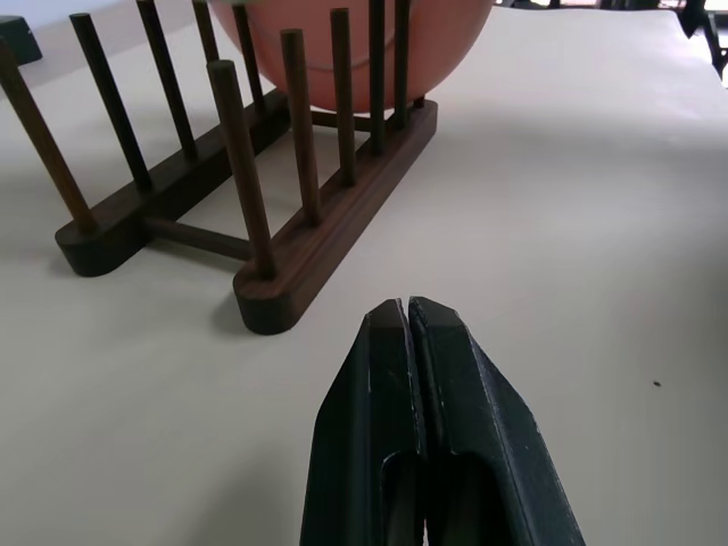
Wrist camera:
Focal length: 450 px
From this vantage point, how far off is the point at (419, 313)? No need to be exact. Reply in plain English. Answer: It's 9cm away.
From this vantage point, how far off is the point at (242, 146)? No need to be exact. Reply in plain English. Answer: It's 15cm away.
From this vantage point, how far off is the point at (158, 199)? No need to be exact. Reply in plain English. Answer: It's 23cm away.
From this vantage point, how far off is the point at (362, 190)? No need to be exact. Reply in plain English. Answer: It's 23cm away.
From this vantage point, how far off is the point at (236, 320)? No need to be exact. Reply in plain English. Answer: It's 19cm away.
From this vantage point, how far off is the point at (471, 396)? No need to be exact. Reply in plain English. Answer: It's 7cm away.
